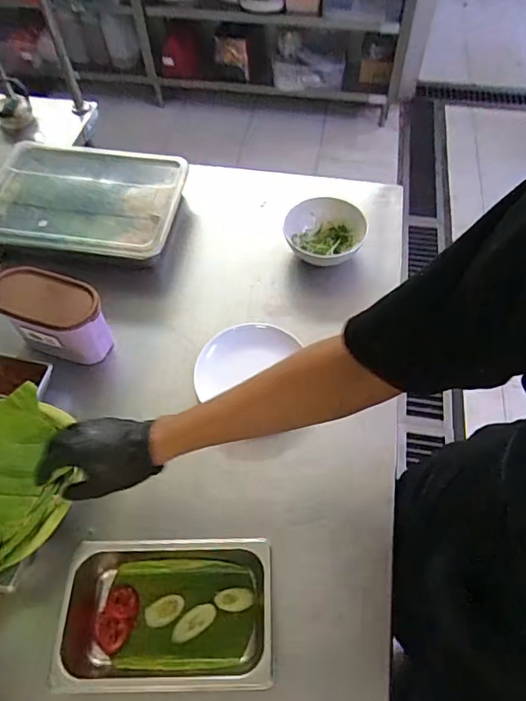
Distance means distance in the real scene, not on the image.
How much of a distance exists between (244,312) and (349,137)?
1.946 m

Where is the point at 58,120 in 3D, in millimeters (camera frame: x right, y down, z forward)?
(-526, -592, 1266)

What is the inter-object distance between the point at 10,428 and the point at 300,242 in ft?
1.982

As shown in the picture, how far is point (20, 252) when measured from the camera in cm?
92.9

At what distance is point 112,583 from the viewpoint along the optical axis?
668 mm

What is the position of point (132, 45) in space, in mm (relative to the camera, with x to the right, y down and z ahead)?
(-619, -1454, 2334)

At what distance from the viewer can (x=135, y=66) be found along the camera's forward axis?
94.72 inches

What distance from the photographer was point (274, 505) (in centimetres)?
73.8

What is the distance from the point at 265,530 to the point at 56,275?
1.720ft

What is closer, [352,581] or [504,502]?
[504,502]

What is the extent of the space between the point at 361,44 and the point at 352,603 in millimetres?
2214

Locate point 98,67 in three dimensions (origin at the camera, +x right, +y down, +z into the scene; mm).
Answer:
(-804, -1385, 2401)

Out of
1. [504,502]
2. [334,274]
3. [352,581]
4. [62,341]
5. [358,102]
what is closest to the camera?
[504,502]

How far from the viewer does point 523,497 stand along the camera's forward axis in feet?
1.645

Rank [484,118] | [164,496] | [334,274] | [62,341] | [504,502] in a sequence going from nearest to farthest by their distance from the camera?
[504,502]
[164,496]
[62,341]
[334,274]
[484,118]

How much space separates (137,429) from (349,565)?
0.352 meters

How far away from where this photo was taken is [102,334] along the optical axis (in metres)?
0.869

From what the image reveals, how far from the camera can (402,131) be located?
8.087 feet

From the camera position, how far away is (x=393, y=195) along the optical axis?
3.494 ft

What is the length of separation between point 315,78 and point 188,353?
1964 mm

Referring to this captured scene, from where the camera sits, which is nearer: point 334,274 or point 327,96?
point 334,274

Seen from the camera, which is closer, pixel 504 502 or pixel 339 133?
pixel 504 502

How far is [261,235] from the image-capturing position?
104.6 cm
